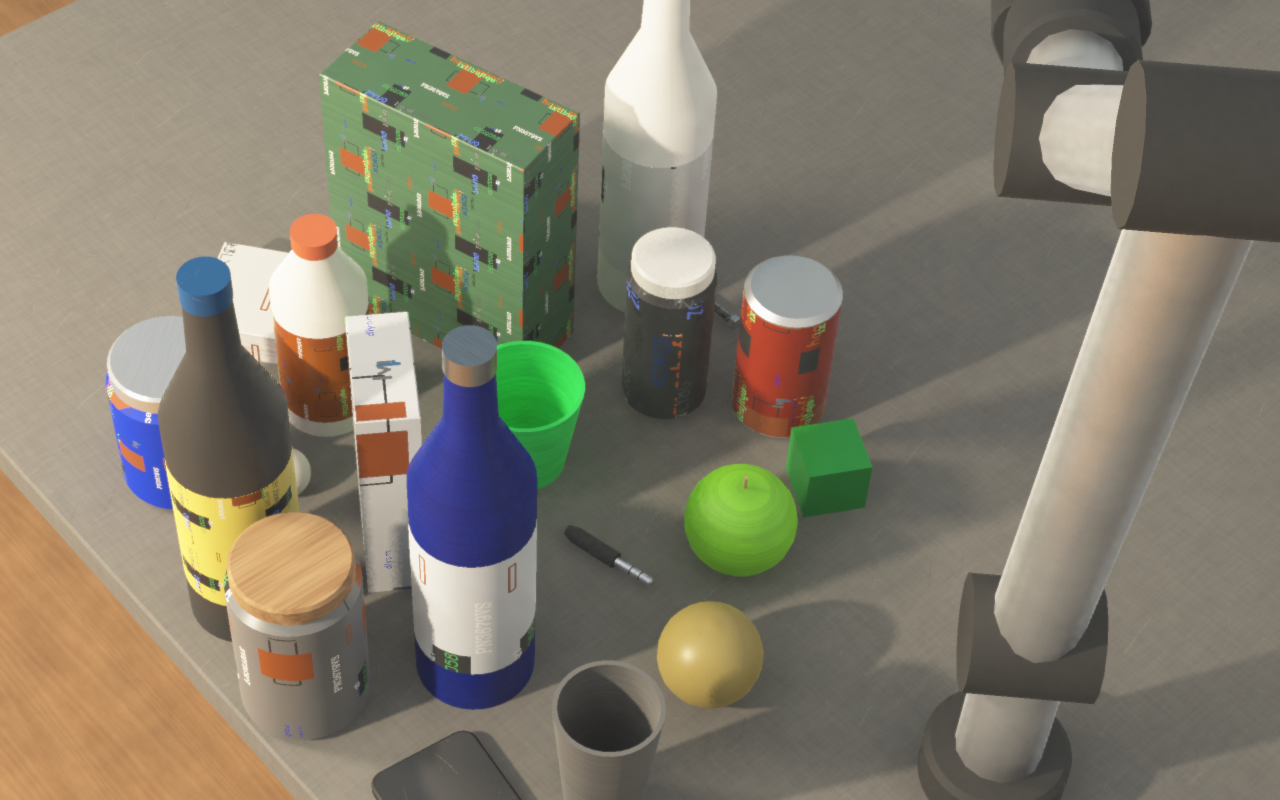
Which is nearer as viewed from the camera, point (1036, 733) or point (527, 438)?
point (1036, 733)

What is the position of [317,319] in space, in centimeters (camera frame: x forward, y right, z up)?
(151.0, -21.0, 5.2)

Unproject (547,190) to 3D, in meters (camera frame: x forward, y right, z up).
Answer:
(1.519, -0.061, 0.137)

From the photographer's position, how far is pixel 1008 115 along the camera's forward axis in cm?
119.0

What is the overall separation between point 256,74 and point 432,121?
388 millimetres

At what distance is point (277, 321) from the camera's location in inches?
60.25

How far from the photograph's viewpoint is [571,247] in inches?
62.93

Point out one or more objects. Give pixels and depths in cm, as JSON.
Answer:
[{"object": "can", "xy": [785, 344], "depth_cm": 153.8}, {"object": "plug", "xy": [604, 553], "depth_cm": 153.1}]

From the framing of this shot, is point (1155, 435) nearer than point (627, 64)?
Yes

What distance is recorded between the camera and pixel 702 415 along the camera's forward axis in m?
1.627

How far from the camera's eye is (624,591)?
152.5 cm

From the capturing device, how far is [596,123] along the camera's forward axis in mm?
1818

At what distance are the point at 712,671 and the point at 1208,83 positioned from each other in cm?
60.1

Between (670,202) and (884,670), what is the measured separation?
35.5cm

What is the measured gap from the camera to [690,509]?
151.0 cm

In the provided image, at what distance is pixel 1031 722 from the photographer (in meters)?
1.352

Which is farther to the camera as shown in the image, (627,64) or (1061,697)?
(627,64)

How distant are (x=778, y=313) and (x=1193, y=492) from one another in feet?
1.063
